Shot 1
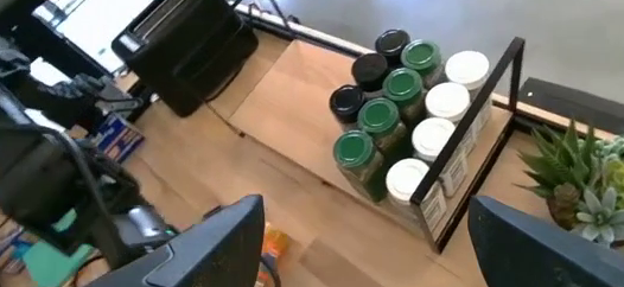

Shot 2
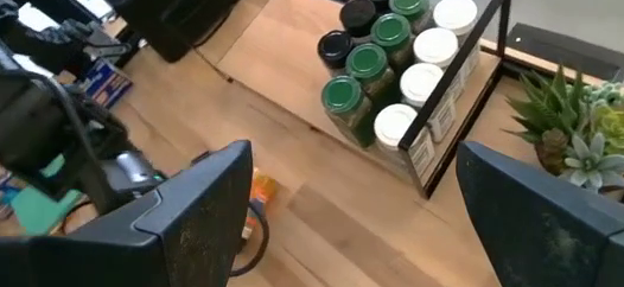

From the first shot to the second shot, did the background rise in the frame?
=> Yes
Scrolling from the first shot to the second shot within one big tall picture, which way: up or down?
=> Down
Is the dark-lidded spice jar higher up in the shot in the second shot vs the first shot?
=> Yes
